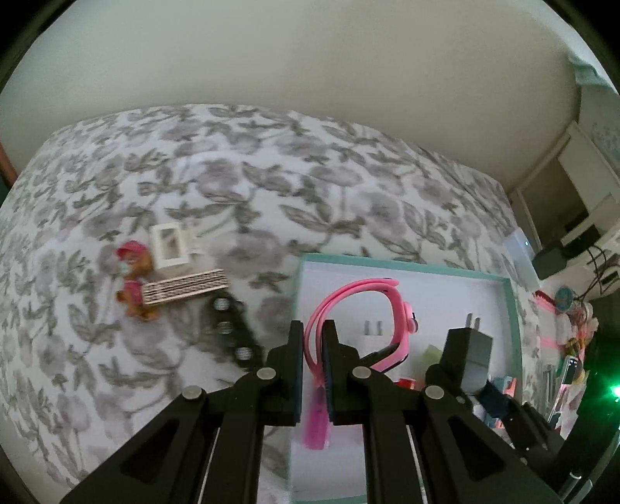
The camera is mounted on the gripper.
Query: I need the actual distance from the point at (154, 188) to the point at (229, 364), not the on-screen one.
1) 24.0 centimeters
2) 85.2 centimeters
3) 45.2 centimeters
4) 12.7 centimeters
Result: 1
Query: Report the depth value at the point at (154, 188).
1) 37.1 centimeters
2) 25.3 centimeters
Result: 2
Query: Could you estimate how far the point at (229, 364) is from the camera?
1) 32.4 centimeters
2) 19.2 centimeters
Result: 2
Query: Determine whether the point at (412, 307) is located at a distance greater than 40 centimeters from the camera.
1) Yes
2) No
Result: 2
